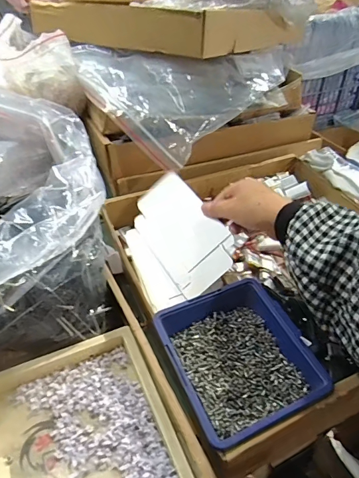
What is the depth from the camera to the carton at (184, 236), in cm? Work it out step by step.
Opposite edges: (142, 196), (219, 279)
Actual size across the view ≈ 14.6 cm
Size in pixels = sqrt((219 - 142)^2 + (279 - 196)^2) = 113 px
Focal length ≈ 380 px
Depth = focal length * actual size / size in pixels = 380 * 14.6 / 113 = 49.1 cm
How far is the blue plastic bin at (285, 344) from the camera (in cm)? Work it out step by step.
Opposite edges: (210, 292), (276, 424)
Actual size across the view ≈ 14.3 cm
Size in pixels = sqrt((276 - 210)^2 + (424 - 292)^2) = 148 px
Depth = focal length * actual size / size in pixels = 380 * 14.3 / 148 = 36.7 cm
